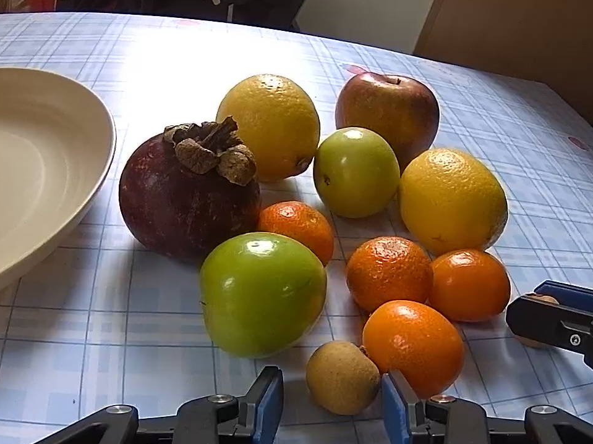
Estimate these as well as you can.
Input: Shifting the red apple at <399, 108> which way, right or left in the camera view, would widen the horizontal gap between it and the green fruit at <262, 281>?
Output: Right
Input: Facing the camera, which way do I nudge the green fruit at <262, 281> so it gets nearer the red apple, my right or left?
Output: Left
Input: Moving your eyes upward from the bottom of the picture, which do you hit first: the red apple or the green fruit at <262, 281>?
Output: The green fruit
Input: If a lamp at the camera lit two equally pale objects, which would get more light, the green fruit at <262, 281> or the red apple?
Output: The green fruit
